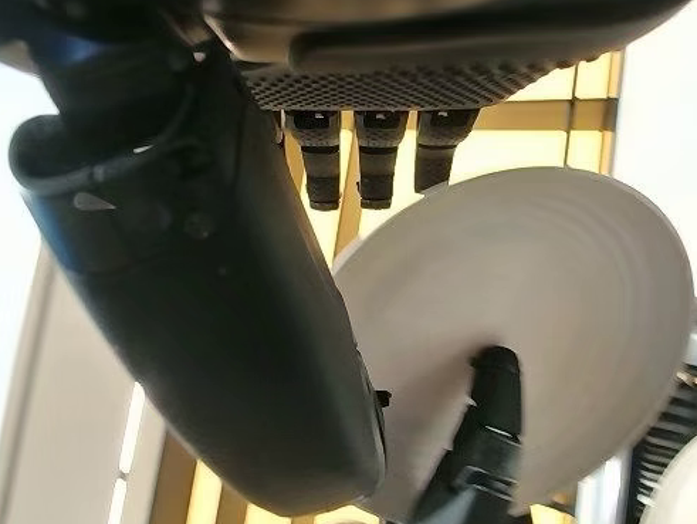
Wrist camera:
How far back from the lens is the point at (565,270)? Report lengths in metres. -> 0.183 m
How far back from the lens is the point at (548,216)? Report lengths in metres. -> 0.167 m
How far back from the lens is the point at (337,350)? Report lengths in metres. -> 0.073 m
